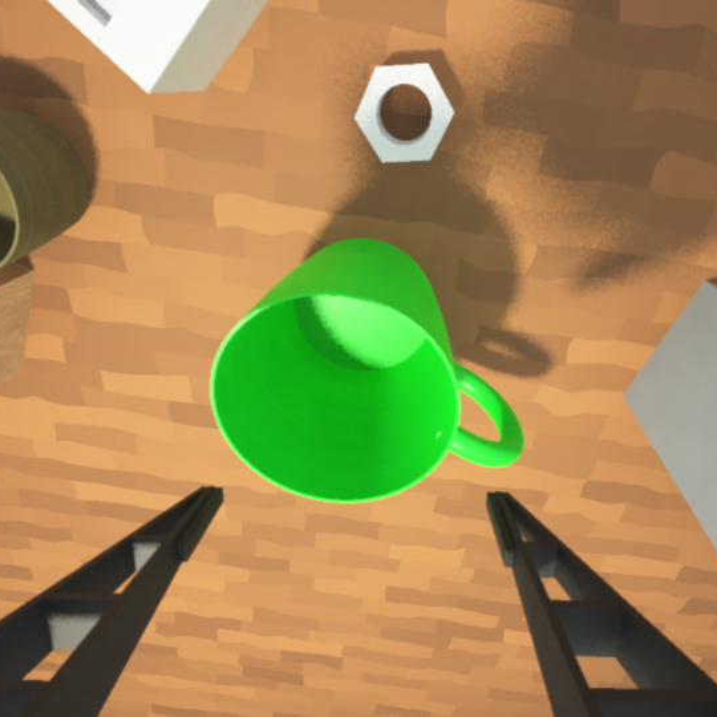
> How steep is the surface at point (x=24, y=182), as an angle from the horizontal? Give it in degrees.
88°
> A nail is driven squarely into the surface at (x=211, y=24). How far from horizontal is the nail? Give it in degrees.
0°
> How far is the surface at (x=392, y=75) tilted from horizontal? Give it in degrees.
0°
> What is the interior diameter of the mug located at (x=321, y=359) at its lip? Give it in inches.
3.2 in
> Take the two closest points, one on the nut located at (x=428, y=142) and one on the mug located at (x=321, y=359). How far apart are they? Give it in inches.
1.3 in
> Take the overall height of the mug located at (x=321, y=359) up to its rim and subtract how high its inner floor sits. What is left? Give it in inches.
3.3 in
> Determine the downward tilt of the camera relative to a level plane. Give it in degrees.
61°
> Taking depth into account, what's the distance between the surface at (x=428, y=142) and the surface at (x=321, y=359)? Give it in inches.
4.5 in
